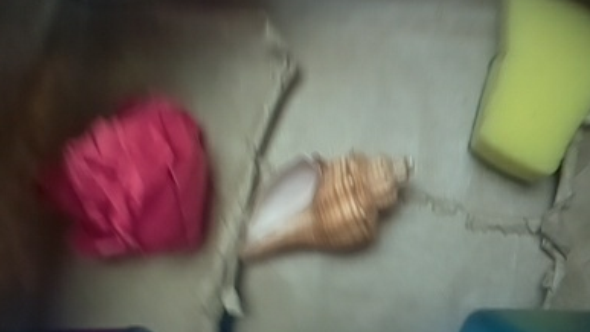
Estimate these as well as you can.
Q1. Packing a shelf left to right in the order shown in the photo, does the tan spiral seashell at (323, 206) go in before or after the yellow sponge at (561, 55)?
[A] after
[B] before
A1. [B]

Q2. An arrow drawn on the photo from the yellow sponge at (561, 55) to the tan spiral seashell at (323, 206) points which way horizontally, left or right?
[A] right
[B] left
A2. [B]

